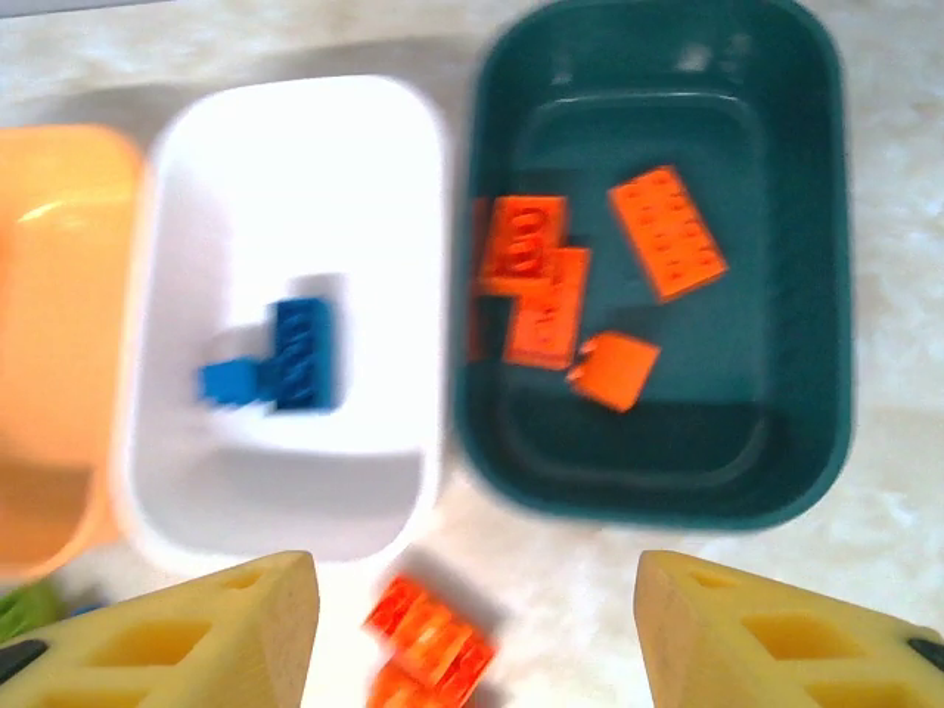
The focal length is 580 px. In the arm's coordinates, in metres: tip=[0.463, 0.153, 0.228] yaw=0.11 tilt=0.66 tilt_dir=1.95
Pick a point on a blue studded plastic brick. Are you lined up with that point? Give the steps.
Blue studded plastic brick: at (303, 382)
Where the gripper would land if lowered straight down: (547, 510)
Offset right in the picture ≈ -0.135 m
Offset up in the picture ≈ 0.064 m
Picture right, in the arm's axes = (cos(yaw), sin(yaw)) = (cos(0.11), sin(0.11)) = (0.994, 0.110)
Picture up, in the arm's axes = (-sin(yaw), cos(yaw)) = (-0.110, 0.994)
Move = offset right × picture right + offset up × picture up = -0.135 × (0.994, 0.110) + 0.064 × (-0.110, 0.994) = (-0.141, 0.049) m
Target = tip + move = (0.463, 0.153) + (-0.141, 0.049) = (0.322, 0.202) m
Length of the move = √((-0.141)² + 0.049²) = 0.149 m
Lined up (within 0.02 m)? 0.149 ≥ 0.02, so no
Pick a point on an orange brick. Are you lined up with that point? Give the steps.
Orange brick: at (676, 250)
Where the gripper would land if lowered straight down: (547, 510)
Offset right in the picture ≈ 0.066 m
Offset up in the picture ≈ 0.126 m
Picture right, in the arm's axes = (cos(yaw), sin(yaw)) = (cos(0.11), sin(0.11)) = (0.994, 0.110)
Picture up, in the arm's axes = (-sin(yaw), cos(yaw)) = (-0.110, 0.994)
Move = offset right × picture right + offset up × picture up = 0.066 × (0.994, 0.110) + 0.126 × (-0.110, 0.994) = (0.052, 0.133) m
Target = tip + move = (0.463, 0.153) + (0.052, 0.133) = (0.515, 0.286) m
Length of the move = √(0.052² + 0.133²) = 0.143 m
Lined up (within 0.02 m)? 0.143 ≥ 0.02, so no
